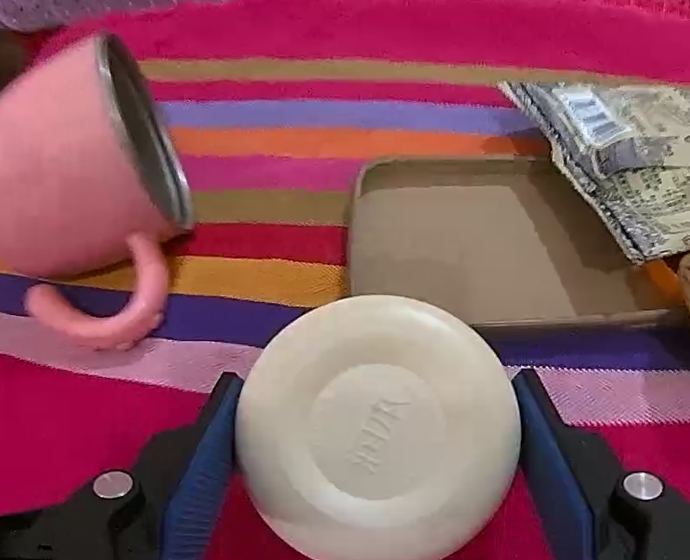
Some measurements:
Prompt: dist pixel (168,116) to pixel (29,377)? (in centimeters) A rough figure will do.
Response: I get 14 cm.

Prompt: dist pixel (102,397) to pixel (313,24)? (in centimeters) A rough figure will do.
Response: I get 22 cm.

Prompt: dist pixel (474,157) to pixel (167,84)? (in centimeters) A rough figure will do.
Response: I get 16 cm.

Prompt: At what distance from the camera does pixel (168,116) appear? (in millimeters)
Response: It's roughly 234 mm from the lens.

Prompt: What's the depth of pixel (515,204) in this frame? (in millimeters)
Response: 183 mm, roughly.

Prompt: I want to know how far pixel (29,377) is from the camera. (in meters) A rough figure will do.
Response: Depth: 0.15 m.

